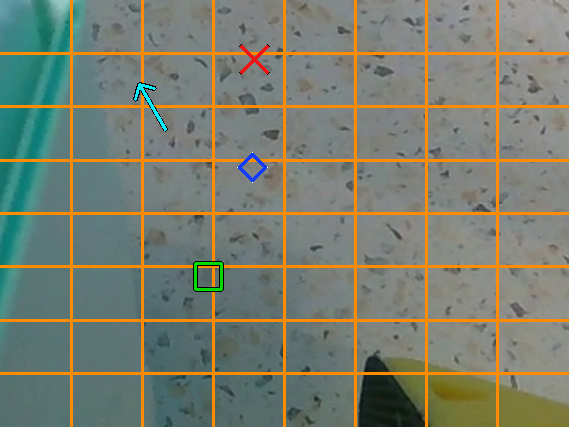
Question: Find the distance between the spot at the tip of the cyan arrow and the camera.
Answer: approx. 5.2 inches

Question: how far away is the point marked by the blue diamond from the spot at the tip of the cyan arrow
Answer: approx. 1.1 inches

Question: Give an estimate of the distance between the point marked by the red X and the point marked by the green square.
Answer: approx. 1.8 inches

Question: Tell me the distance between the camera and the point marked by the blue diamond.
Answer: approx. 5.2 inches

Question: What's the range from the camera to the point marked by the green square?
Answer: approx. 5.1 inches

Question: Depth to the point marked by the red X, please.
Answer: approx. 5.4 inches

